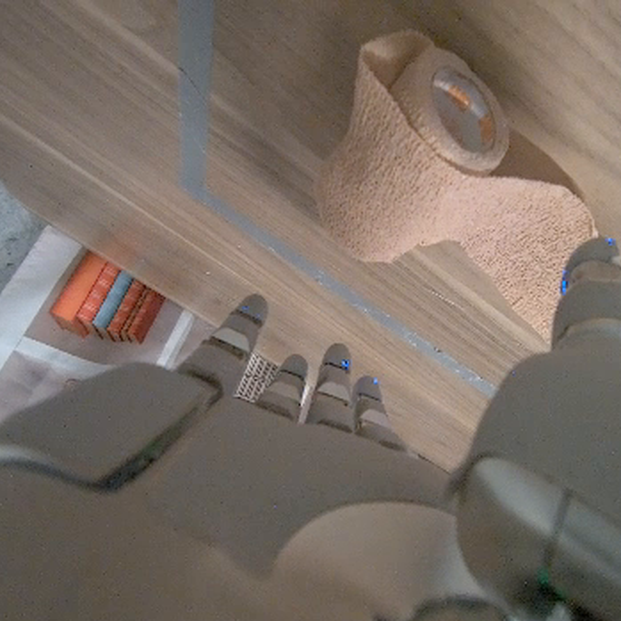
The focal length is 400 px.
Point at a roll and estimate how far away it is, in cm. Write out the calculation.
Location: (490, 146)
Endpoints: (409, 64), (499, 160)
Apparent size = √((499 − 409)² + (160 − 64)²) = 132 px
Physical size ≈ 4.5 cm
Depth = focal length × physical size ÷ apparent size = 400 × 4.5 ÷ 132 = 13.6 cm
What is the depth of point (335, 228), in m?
0.186
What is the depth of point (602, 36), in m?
0.133
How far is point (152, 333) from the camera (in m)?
0.497
